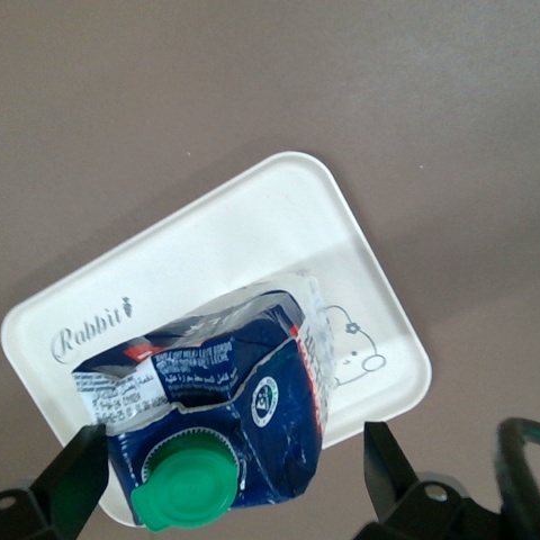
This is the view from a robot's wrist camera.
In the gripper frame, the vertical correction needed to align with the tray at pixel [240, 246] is 59 mm up.
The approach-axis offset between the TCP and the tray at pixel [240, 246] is 176 mm.
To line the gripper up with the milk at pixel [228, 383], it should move 1 mm left and 25 mm up.
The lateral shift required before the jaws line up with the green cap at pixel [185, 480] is 14 mm left.
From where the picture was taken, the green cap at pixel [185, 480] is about 130 mm away.
